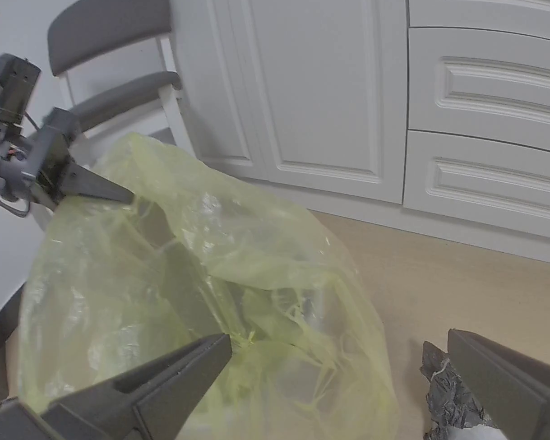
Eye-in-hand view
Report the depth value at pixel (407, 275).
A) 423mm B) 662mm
A
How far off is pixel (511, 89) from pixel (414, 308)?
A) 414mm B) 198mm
A
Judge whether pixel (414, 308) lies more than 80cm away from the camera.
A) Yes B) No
B
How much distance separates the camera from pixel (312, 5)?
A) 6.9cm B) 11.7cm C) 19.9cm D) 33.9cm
D
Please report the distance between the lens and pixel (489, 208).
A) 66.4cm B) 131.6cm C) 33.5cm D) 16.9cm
C
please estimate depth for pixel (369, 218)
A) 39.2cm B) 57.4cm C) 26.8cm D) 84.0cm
B
